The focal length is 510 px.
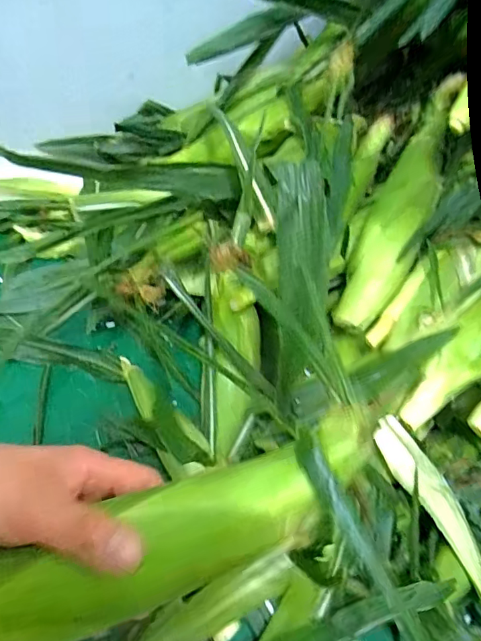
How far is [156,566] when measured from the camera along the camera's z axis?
0.24 meters

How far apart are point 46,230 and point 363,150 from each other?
1.313 ft

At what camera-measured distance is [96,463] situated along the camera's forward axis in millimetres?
274

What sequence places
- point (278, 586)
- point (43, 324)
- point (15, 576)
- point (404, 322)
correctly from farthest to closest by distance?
point (43, 324)
point (404, 322)
point (278, 586)
point (15, 576)

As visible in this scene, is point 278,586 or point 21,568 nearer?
point 21,568

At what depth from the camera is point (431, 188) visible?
1.685 ft

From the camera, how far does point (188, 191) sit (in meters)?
0.49

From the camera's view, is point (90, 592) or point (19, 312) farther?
point (19, 312)

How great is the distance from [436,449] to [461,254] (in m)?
0.19

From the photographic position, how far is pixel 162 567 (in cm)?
23.8

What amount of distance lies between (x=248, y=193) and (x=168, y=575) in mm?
269

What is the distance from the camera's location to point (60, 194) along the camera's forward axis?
67.5 cm

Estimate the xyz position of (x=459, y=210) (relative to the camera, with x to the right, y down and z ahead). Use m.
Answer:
(0.220, -0.110, 0.516)

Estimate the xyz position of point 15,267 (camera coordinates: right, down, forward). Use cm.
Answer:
(-27.0, -6.4, 61.9)

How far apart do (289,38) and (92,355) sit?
411 millimetres

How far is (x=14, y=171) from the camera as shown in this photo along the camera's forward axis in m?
0.70

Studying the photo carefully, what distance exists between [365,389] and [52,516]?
13.50 inches

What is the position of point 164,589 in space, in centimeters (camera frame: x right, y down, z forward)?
(-3.5, 12.6, 24.1)

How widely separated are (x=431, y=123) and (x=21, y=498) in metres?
0.52

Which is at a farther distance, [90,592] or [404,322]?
[404,322]

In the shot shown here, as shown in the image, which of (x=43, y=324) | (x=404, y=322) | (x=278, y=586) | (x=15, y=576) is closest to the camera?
(x=15, y=576)

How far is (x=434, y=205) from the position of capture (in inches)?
20.09

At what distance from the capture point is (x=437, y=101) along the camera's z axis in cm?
55.3
